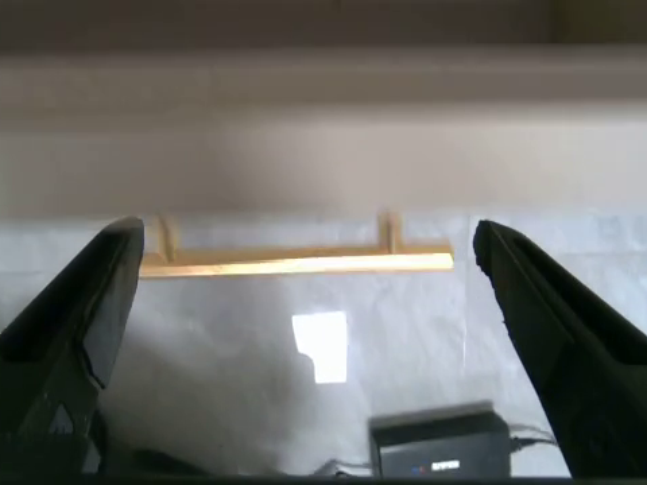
Q: how far away is the spot at (190, 321) from the camera in this shot
A: 62.6 centimeters
Q: What's the camera's distance to the spot at (231, 449)?
A: 65.9 centimeters
Q: I want to know how far the spot at (108, 411) is from the camera.
A: 63.0 centimeters
Q: Depth reading at the spot at (355, 291)?
A: 65.4 centimeters
